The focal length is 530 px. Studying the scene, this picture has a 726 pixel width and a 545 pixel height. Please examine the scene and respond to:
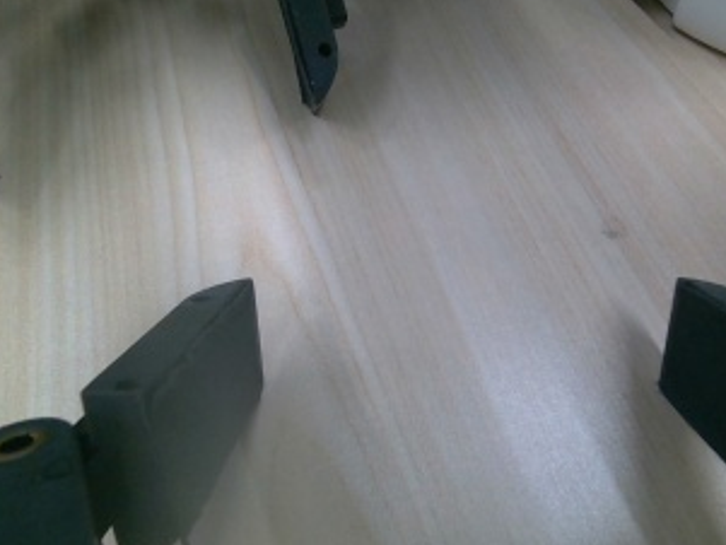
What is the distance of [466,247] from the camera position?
0.12 meters

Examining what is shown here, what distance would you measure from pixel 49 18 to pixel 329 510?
16.8 centimetres

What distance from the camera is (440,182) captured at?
125 millimetres

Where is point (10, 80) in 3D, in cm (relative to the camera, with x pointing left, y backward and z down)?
(9.8, -15.7, -5.4)

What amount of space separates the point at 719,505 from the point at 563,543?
29 millimetres

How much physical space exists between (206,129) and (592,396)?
0.371ft

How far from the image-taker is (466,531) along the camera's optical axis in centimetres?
8.7

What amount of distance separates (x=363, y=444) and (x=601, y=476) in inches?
1.71

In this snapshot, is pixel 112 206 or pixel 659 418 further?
pixel 112 206

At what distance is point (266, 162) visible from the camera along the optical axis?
13.3 cm

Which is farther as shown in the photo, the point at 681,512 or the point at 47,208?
the point at 47,208

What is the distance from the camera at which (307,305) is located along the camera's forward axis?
112 mm

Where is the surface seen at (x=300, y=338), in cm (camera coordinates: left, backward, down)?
(1.2, -10.8, 1.4)

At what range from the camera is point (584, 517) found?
0.09 meters

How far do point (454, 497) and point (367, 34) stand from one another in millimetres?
128

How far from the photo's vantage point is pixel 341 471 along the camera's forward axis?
9.4 centimetres

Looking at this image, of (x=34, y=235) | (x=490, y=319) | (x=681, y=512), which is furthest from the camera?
(x=34, y=235)

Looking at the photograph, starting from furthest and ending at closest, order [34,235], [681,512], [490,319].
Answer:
[34,235]
[490,319]
[681,512]

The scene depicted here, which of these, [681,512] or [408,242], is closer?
[681,512]

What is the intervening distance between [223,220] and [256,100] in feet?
0.13

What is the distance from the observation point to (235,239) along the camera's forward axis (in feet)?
0.40

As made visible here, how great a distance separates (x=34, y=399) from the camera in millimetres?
108

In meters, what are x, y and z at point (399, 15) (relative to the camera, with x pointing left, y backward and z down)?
(-0.011, -0.158, -0.077)
